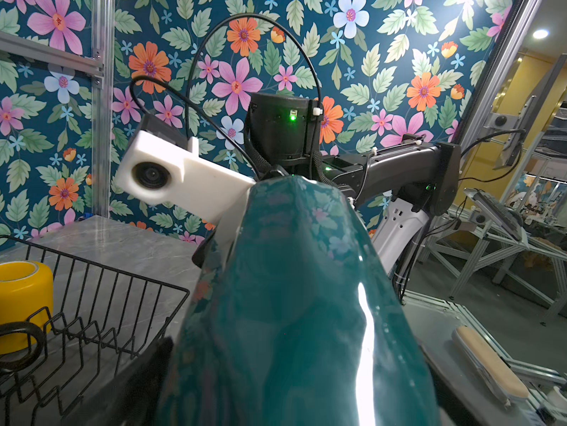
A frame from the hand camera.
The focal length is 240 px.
[request] To set a cup down as far from the dish rack @ (99, 347) as possible, which side of the image should it go on, right or left?
1. right
2. left
[reply] 1
[request] To push the yellow mug @ (9, 289) off the nearer of the photo's left and right edges, which side of it do I poke, right or left?
1. left
2. right
[reply] 2
